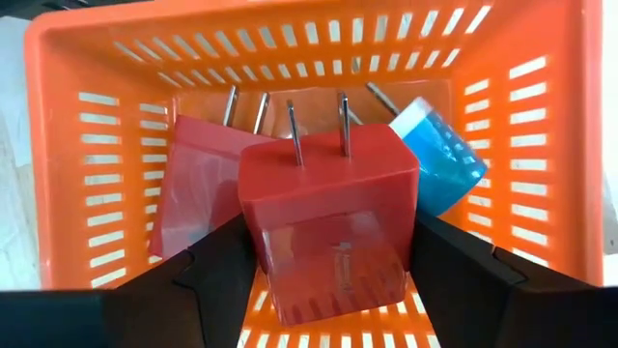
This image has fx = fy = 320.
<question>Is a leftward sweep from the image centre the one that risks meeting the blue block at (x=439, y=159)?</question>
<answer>no</answer>
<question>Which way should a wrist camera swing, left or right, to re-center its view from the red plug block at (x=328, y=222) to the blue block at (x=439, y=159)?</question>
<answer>right</answer>
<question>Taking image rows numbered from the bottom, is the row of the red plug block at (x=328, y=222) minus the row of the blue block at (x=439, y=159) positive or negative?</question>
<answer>negative</answer>
